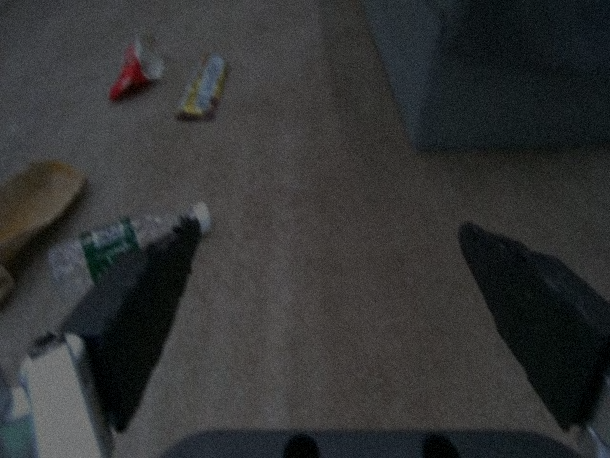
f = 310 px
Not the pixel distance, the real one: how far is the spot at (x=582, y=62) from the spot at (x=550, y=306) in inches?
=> 16.7
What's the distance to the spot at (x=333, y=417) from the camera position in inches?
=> 12.1
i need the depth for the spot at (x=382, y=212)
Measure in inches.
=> 17.8
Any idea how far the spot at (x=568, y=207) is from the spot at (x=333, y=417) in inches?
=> 16.2
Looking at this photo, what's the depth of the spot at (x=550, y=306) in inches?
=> 3.2
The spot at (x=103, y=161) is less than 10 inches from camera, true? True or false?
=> False.
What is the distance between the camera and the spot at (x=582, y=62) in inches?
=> 14.5
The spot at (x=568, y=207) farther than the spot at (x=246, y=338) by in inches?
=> 3.5
